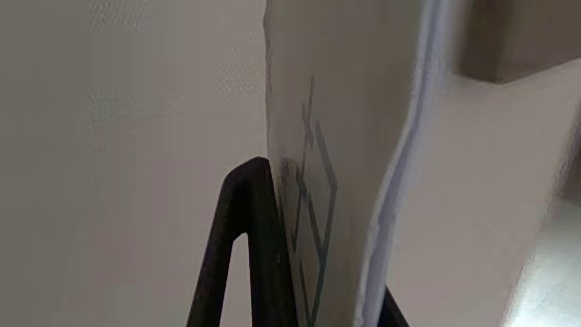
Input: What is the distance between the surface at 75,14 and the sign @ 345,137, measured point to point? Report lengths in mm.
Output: Close to 114 mm.
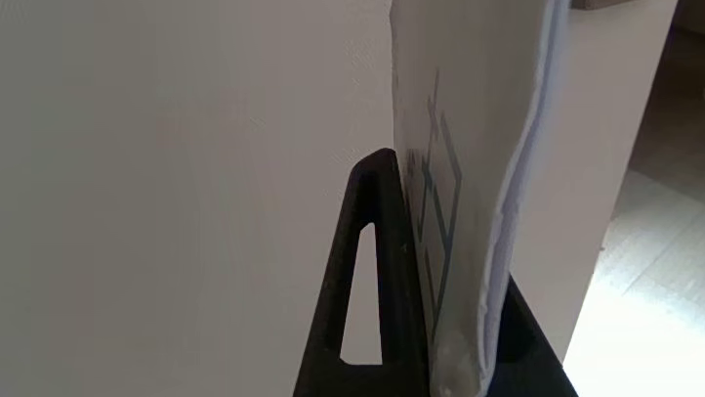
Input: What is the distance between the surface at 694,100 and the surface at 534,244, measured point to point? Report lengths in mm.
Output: Close to 1671 mm.
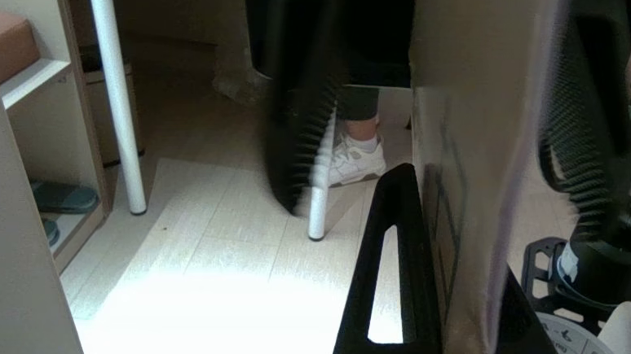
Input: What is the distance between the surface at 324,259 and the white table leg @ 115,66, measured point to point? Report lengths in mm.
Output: Close to 655 mm.
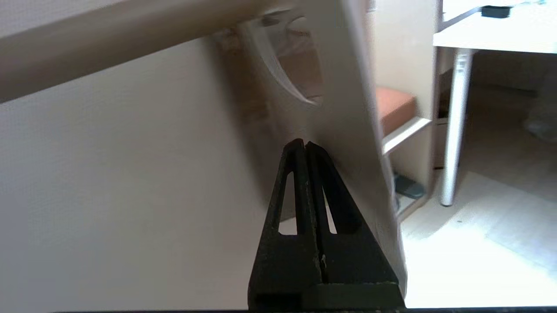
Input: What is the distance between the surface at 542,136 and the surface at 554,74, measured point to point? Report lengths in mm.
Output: Close to 305 mm.
